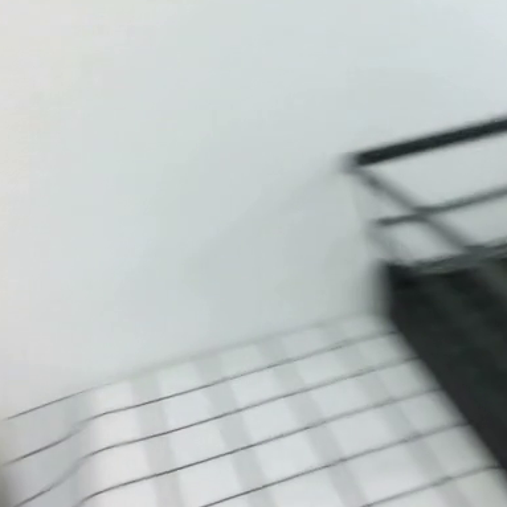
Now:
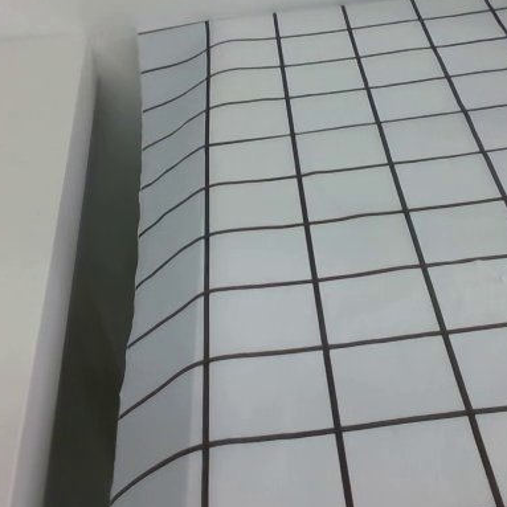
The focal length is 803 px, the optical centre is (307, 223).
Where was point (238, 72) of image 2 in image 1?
[113, 450]
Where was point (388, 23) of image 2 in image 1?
[251, 370]
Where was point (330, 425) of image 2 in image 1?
out of view
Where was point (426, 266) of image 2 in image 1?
out of view
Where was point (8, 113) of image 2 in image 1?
out of view
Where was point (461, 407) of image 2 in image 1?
out of view
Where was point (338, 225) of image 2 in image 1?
out of view
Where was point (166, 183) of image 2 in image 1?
out of view
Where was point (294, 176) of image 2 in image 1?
out of view
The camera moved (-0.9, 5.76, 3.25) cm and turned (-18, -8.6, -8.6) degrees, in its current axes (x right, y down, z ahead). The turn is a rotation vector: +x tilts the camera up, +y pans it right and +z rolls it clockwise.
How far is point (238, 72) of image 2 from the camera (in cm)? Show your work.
In image 1: (113, 450)
Lens distortion: small
With the camera's turn undone = (113, 450) rotated by (18, 8.6, 8.6) degrees = (230, 169)
Shift in y = 169 - 72 = 97 px
Pixels from centre = 169 - 223 = -54 px
Depth = (focal length * move down - pixels from centre * move ahead) / shift = (803 * 5.76 - (-54) * 3.25) / 97 = (4625.28 - (-175.5)) / 97 = 4800.78 / 97 = 49.5 cm
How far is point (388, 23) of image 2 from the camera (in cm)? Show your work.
In image 1: (251, 370)
Lens distortion: small
With the camera's turn undone = (251, 370) rotated by (18, 8.6, 8.6) degrees = (370, 115)
Shift in y = 115 - 23 = 92 px
Pixels from centre = 115 - 223 = -108 px
Depth = (focal length * move down - pixels from centre * move ahead) / shift = (803 * 5.76 - (-108) * 3.25) / 92 = (4625.28 - (-351)) / 92 = 4976.28 / 92 = 54.1 cm
